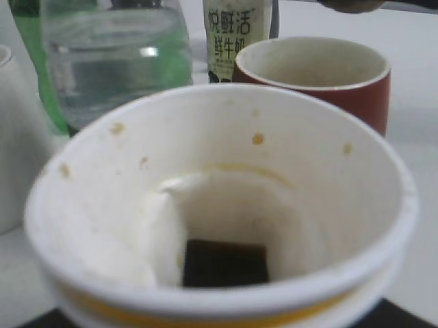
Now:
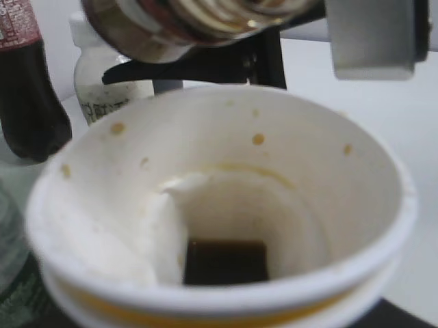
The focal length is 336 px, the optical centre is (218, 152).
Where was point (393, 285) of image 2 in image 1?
out of view
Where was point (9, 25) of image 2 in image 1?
out of view
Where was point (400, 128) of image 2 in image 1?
out of view
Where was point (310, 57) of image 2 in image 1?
[412, 22]
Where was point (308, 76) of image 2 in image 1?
[413, 37]
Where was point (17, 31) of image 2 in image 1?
out of view
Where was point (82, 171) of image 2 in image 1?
moved
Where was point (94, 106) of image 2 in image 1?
[222, 14]
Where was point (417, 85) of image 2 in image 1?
out of view
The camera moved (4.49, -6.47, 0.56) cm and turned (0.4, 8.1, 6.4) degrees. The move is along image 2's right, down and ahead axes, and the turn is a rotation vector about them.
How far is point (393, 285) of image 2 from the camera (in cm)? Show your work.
Match in image 1: out of view, so can't triangulate
Depth by eye ≈ 20.0 cm
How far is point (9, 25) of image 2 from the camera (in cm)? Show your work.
Match in image 1: out of view, so can't triangulate
Depth by eye ≈ 27.8 cm
